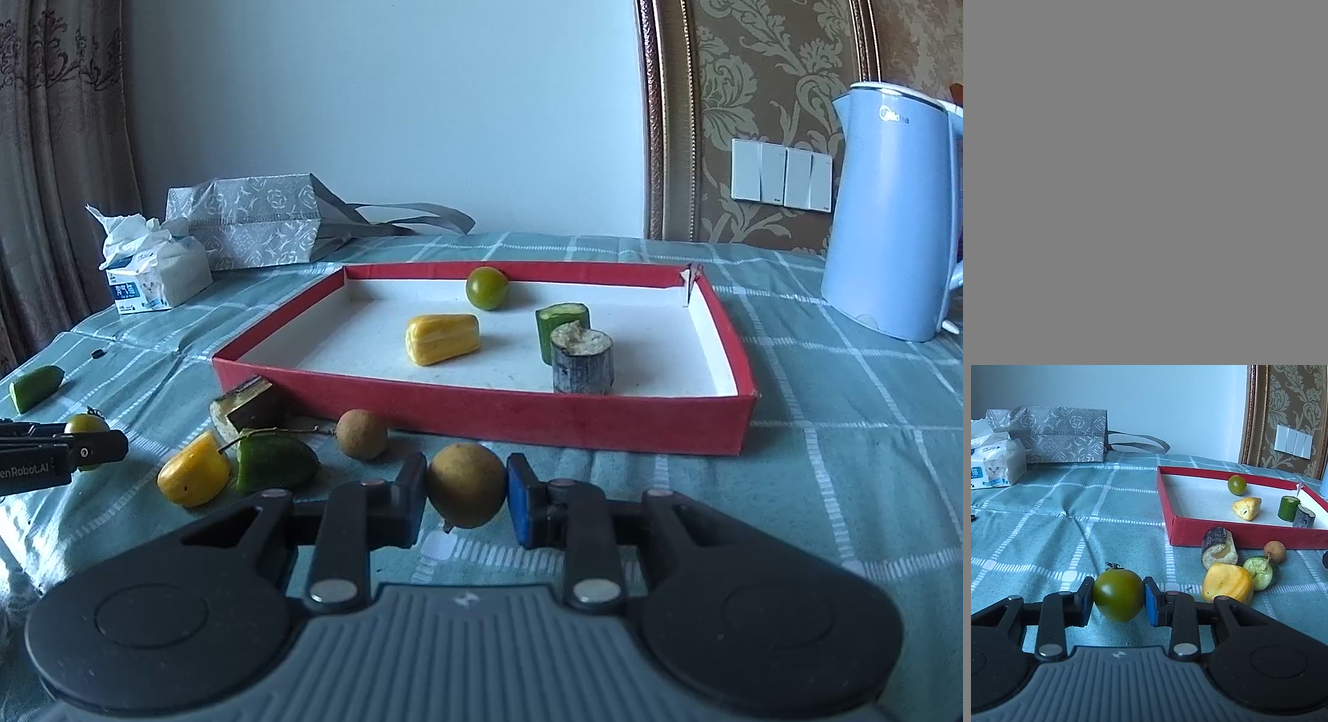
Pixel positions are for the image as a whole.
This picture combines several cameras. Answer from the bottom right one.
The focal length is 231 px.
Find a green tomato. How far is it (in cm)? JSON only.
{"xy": [1118, 595], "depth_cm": 12.7}
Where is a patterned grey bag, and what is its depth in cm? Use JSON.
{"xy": [1059, 436], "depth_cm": 46.2}
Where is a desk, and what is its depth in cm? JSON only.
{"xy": [1047, 519], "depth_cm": 27.8}
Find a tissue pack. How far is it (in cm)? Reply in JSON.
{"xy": [987, 466], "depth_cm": 34.8}
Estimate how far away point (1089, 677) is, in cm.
4.9
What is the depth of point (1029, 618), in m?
0.089
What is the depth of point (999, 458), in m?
0.344
